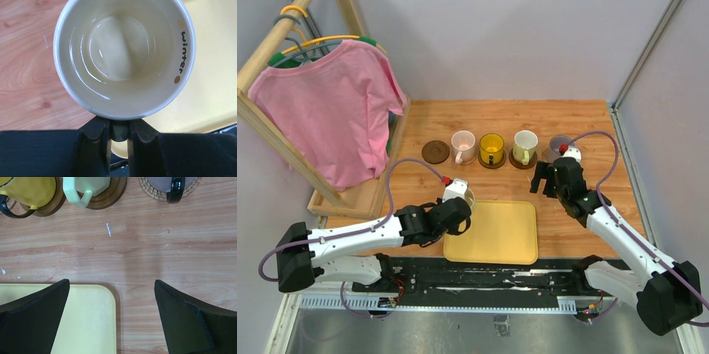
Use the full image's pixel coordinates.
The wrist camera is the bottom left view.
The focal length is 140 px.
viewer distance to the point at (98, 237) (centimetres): 27
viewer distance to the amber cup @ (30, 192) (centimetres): 24
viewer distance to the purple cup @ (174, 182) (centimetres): 17
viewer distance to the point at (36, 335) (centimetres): 9
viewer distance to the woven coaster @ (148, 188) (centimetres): 25
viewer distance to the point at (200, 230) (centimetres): 24
